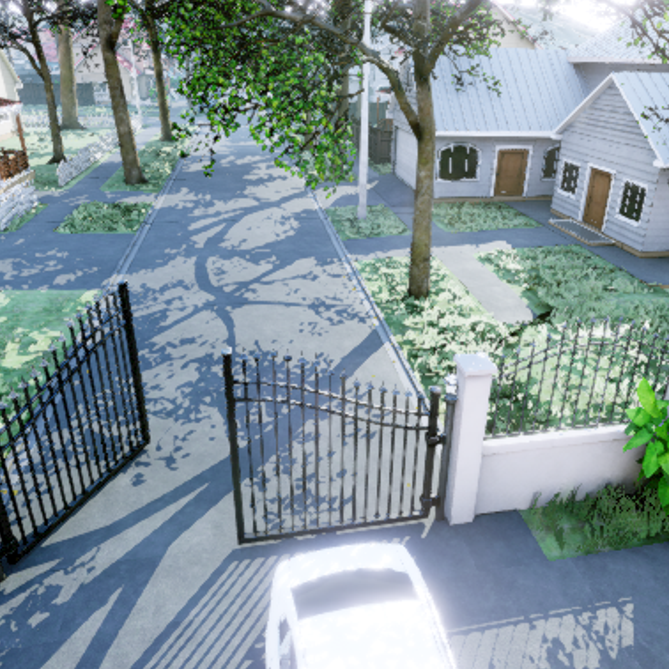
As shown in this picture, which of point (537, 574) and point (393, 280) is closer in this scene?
point (537, 574)

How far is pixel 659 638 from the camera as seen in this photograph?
6.54 m

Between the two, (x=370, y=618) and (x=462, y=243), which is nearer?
(x=370, y=618)

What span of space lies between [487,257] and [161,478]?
12953mm

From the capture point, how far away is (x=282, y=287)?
1622 centimetres

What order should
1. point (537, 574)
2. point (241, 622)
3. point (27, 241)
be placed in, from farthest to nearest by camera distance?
point (27, 241) → point (537, 574) → point (241, 622)

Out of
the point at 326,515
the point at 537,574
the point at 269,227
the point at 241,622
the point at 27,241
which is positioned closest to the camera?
the point at 241,622

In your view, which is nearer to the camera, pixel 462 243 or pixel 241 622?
pixel 241 622

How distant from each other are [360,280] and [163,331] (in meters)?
5.85

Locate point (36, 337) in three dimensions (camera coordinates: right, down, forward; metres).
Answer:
(-6.72, 0.00, 13.40)

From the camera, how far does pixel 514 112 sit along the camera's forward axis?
23.6 metres

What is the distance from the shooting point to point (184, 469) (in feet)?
30.5

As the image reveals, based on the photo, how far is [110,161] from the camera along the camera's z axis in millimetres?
33145

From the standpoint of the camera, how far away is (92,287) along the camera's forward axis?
1614cm

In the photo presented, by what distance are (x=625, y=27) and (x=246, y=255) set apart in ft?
66.9

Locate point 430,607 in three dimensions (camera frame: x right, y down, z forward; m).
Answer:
(0.99, 2.73, 5.82)

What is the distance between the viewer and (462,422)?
7352mm

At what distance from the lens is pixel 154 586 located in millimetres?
7358

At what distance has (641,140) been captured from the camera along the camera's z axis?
17.4 meters

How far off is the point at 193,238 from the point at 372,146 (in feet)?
58.1

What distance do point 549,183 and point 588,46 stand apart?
21.6 ft

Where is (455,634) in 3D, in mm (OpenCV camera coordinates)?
(1423, 3431, 6668)

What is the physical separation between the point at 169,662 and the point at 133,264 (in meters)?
13.6
